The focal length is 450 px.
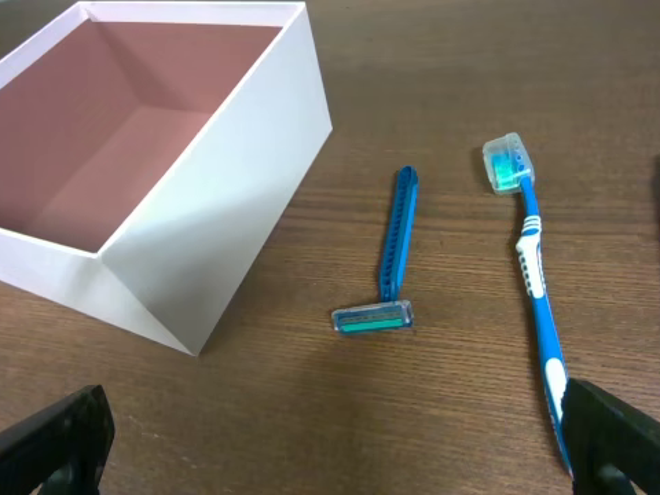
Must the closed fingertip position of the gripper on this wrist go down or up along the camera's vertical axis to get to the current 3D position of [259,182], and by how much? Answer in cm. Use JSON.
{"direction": "up", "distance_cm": 7.2}

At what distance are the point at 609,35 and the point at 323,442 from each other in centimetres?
35.9

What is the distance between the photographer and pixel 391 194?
281 millimetres

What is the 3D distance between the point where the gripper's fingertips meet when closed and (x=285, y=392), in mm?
128

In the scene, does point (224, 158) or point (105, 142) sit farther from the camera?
point (105, 142)

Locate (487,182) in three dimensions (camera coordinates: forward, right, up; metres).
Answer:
(0.272, 0.096, 0.040)

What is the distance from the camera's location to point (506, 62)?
1.123 ft

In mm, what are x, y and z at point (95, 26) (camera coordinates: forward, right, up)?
(339, -181, 170)

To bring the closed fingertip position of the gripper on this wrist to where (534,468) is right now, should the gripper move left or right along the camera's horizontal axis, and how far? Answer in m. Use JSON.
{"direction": "right", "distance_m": 0.083}

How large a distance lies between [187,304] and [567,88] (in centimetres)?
28.9

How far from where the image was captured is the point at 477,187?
271mm

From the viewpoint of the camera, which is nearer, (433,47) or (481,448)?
(481,448)

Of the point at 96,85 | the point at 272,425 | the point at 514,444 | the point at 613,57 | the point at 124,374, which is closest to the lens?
the point at 514,444

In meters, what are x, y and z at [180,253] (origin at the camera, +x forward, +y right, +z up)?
(0.204, -0.069, -0.003)

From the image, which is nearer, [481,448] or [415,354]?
[481,448]

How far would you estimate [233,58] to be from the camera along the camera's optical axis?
12.19 inches

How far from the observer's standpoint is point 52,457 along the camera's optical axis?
0.076 metres

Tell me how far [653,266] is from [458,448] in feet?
0.440

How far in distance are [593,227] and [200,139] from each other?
0.679ft

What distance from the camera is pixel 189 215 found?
8.02 inches

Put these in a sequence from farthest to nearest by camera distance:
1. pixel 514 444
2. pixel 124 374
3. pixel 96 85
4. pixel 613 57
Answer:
1. pixel 96 85
2. pixel 613 57
3. pixel 124 374
4. pixel 514 444

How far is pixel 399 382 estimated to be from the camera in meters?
0.209

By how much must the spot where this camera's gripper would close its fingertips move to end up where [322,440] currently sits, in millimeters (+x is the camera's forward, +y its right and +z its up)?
(105, -2, -52)

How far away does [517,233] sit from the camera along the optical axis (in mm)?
246

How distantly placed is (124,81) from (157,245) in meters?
0.255

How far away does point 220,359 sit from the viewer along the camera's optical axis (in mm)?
233

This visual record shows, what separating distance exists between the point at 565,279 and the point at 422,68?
213 millimetres
